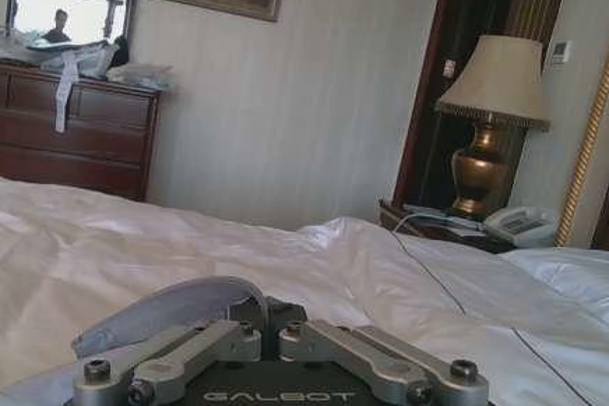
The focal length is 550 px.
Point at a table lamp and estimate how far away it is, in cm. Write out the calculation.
Pixel: (496, 92)
Edge pixels: (485, 35), (498, 184)
Apparent size = √((498 - 485)² + (184 - 35)²) = 150 px
Physical size ≈ 59.4 cm
Depth = focal length · physical size / apparent size = 550 · 59.4 / 150 = 217.8 cm
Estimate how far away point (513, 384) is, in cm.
66.7
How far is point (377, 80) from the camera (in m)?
3.46
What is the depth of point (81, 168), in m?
2.90
